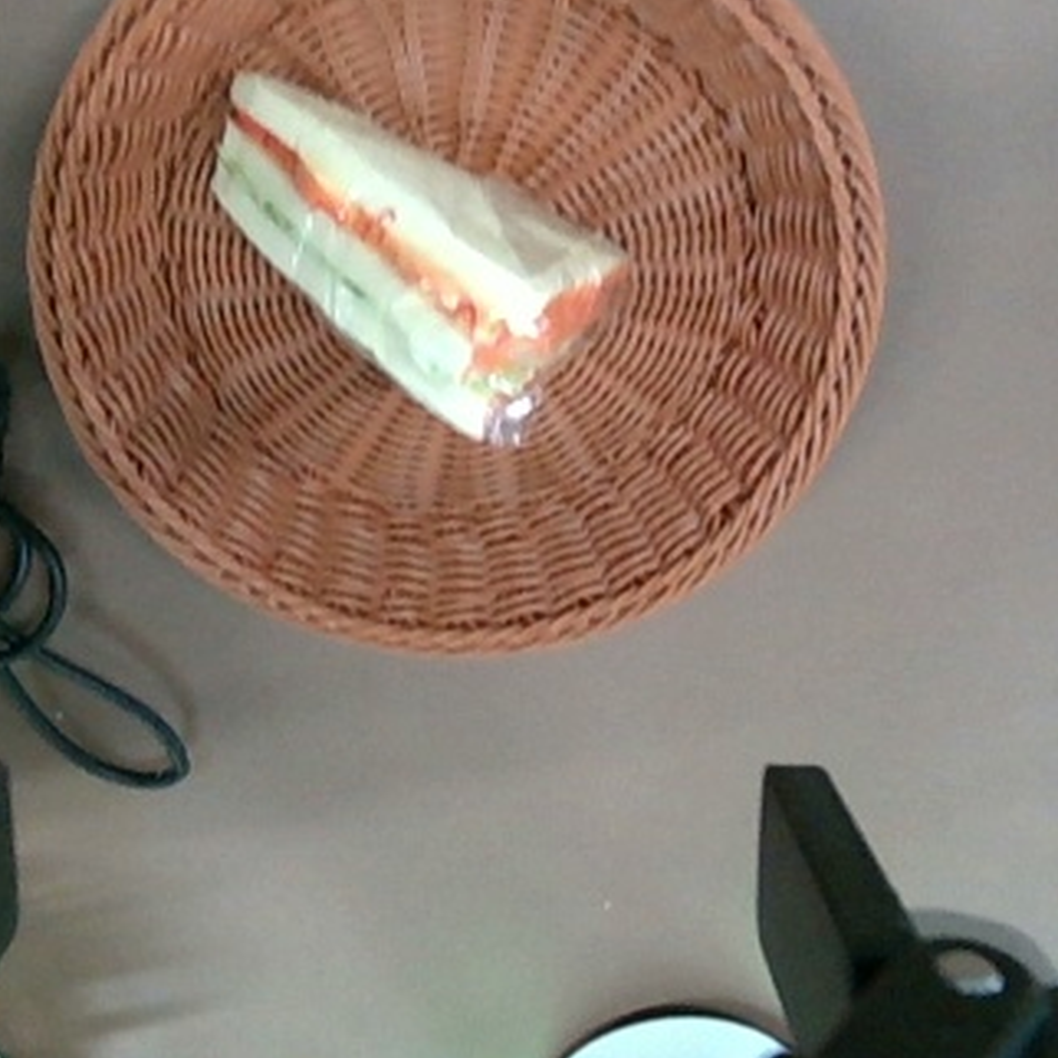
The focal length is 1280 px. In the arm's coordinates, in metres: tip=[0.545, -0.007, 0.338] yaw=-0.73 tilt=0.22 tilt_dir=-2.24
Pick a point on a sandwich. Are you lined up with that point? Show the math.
Sandwich: at (409, 251)
Going straight down, the gripper lands at: (434, 257)
Gap right in the picture ≈ -0.008 m
Gap up in the picture ≈ 0.000 m
Picture right, in the arm's axes = (cos(yaw), sin(yaw)) = (cos(-0.73), sin(-0.73)) = (0.745, -0.667)
Picture up, in the arm's axes = (-sin(yaw), cos(yaw)) = (0.667, 0.745)
Move = gap right × picture right + gap up × picture up = -0.008 × (0.745, -0.667) + 0.000 × (0.667, 0.745) = (-0.006, 0.005) m
Target = tip + move = (0.545, -0.007) + (-0.006, 0.005) = (0.539, -0.002) m
Distance to move = √((-0.006)² + 0.005²) = 0.008 m
Lined up (within 0.02 m)? 0.008 < 0.02, so yes
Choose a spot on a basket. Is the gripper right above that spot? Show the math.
Basket: at (747, 425)
Going straight down, the gripper lands at: (434, 257)
Gap right in the picture ≈ 0.115 m
Gap up in the picture ≈ -0.090 m
Picture right, in the arm's axes = (cos(yaw), sin(yaw)) = (cos(-0.73), sin(-0.73)) = (0.745, -0.667)
Picture up, in the arm's axes = (-sin(yaw), cos(yaw)) = (0.667, 0.745)
Move = gap right × picture right + gap up × picture up = 0.115 × (0.745, -0.667) + (-0.090) × (0.667, 0.745) = (0.026, -0.144) m
Target = tip + move = (0.545, -0.007) + (0.026, -0.144) = (0.571, -0.151) m
Distance to move = √(0.026² + (-0.144)²) = 0.146 m
Lined up (within 0.02 m)? 0.146 ≥ 0.02, so no
